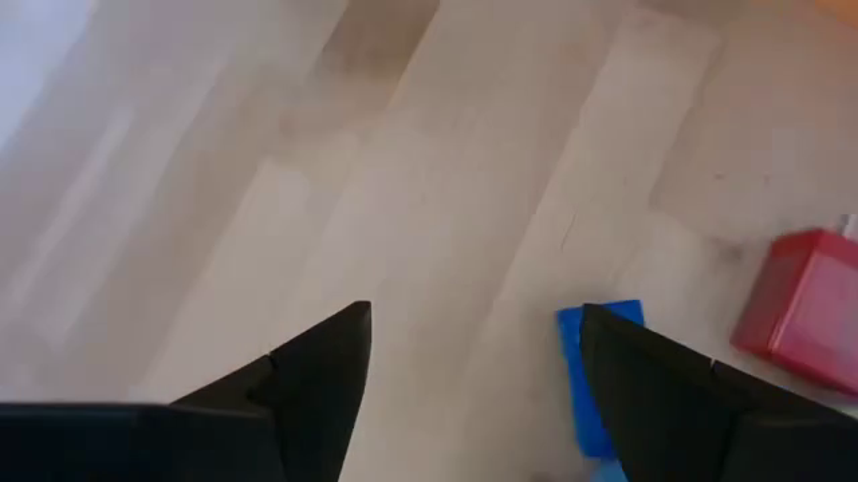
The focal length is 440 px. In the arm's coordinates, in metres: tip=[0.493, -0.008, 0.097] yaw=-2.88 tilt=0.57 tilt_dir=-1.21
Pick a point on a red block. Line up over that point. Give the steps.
Red block: pixel (797, 328)
Going straight down, the gripper lands at: (468, 331)
Gap right in the picture ≈ 0.128 m
Gap up in the picture ≈ 0.000 m
Picture right, in the arm's axes = (cos(yaw), sin(yaw)) = (cos(-2.88), sin(-2.88)) = (-0.966, -0.259)
Picture up, in the arm's axes = (-sin(yaw), cos(yaw)) = (0.259, -0.966)
Move = gap right * picture right + gap up * picture up = 0.128 * (-0.966, -0.259) + 0.000 * (0.259, -0.966) = (-0.124, -0.033) m
New position = tip + move = (0.493, -0.008) + (-0.124, -0.033) = (0.369, -0.041) m
Length of the move = sqrt((-0.124)^2 + (-0.033)^2) = 0.128 m
Lined up already (within 0.02 m)? 0.128 >= 0.02, so no
